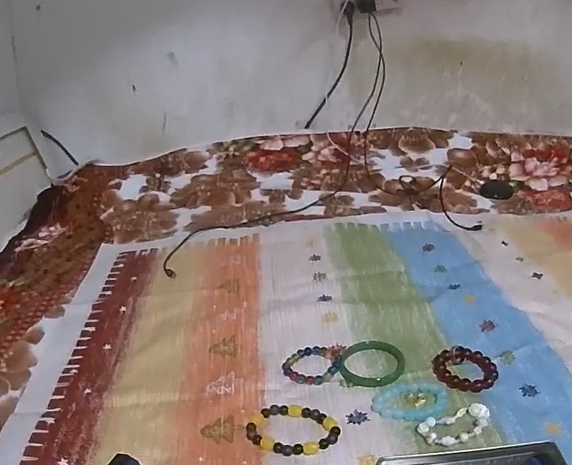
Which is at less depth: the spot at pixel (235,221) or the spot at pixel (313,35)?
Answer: The spot at pixel (235,221).
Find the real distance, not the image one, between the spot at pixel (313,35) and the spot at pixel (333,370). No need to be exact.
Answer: About 926 millimeters.
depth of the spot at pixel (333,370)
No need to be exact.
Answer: About 473 millimeters.
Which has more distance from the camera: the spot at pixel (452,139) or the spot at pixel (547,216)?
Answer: The spot at pixel (452,139).
